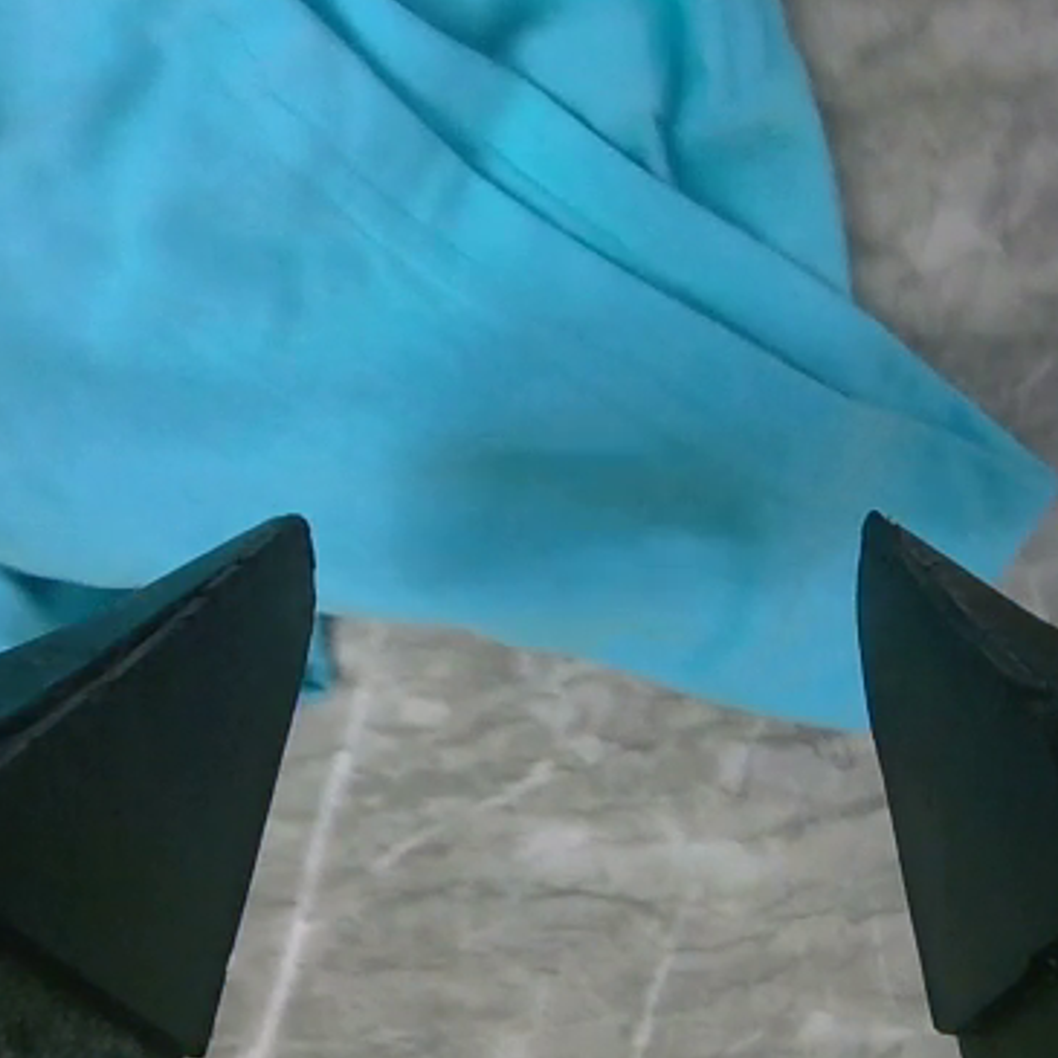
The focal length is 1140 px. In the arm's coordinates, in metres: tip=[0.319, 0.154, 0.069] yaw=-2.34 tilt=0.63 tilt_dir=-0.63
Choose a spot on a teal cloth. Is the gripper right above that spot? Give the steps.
Teal cloth: at (213, 126)
Going straight down, the gripper lands at: (613, 469)
Gap right in the image ≈ -0.056 m
Gap up in the image ≈ 0.054 m
Image right, in the arm's axes = (cos(yaw), sin(yaw)) = (cos(-2.34), sin(-2.34)) = (-0.696, -0.718)
Image up, in the arm's axes = (-sin(yaw), cos(yaw)) = (0.718, -0.696)
Move = gap right * image right + gap up * image up = -0.056 * (-0.696, -0.718) + 0.054 * (0.718, -0.696) = (0.078, 0.003) m
Goal = tip + move = (0.319, 0.154) + (0.078, 0.003) = (0.397, 0.157) m
Length of the move = sqrt(0.078^2 + 0.003^2) = 0.078 m
Lined up (within 0.02 m)? 0.078 >= 0.02, so no
